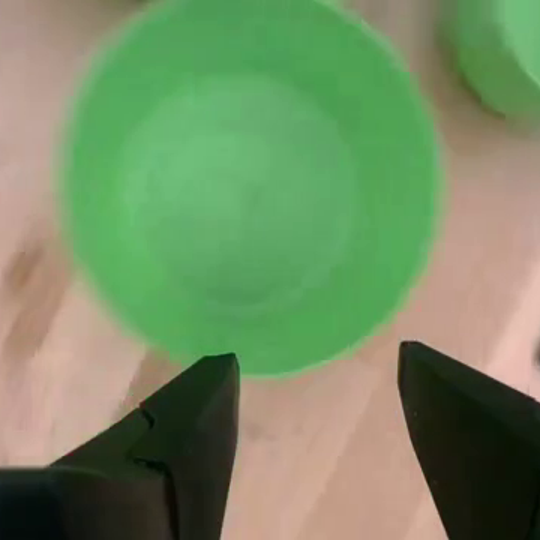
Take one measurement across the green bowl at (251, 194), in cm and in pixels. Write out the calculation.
Real size ≈ 12.2 cm
Edge pixels: (65, 187), (438, 187)
Size in the image = 438 − 65 = 373 px
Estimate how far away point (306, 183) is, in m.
0.20
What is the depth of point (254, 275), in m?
0.19
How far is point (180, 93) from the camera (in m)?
0.18
